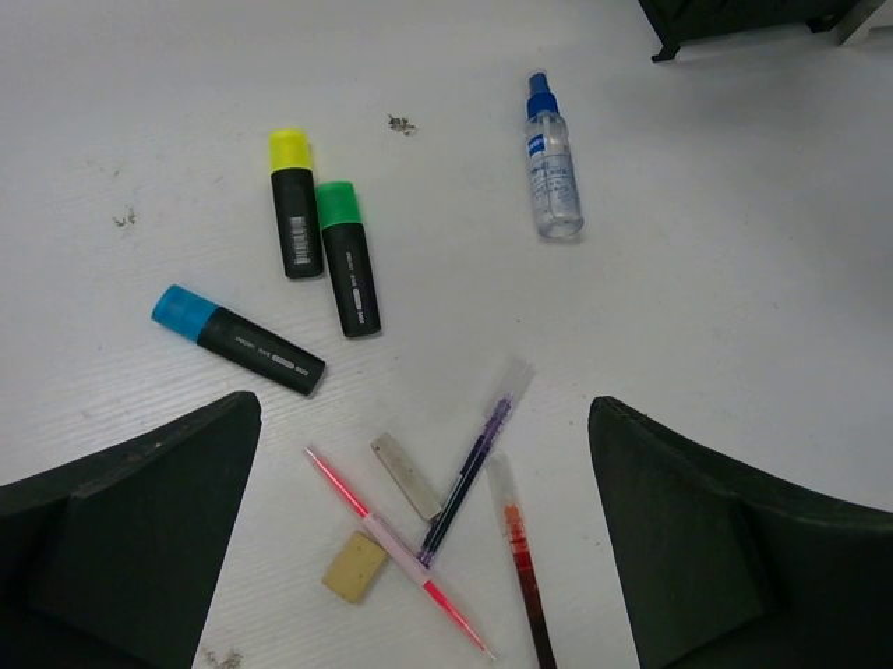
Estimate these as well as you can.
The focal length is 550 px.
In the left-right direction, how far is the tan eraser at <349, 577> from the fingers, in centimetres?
4.4 centimetres to the left

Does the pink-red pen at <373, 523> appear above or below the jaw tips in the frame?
below

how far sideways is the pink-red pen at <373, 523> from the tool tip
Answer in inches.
1.3 inches to the left

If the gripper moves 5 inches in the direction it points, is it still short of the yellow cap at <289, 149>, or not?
yes

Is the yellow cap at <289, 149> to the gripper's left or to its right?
left

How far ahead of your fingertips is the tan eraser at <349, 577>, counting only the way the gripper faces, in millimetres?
6 millimetres

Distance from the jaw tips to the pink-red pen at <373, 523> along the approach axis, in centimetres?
3.2 centimetres

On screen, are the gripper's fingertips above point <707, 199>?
no

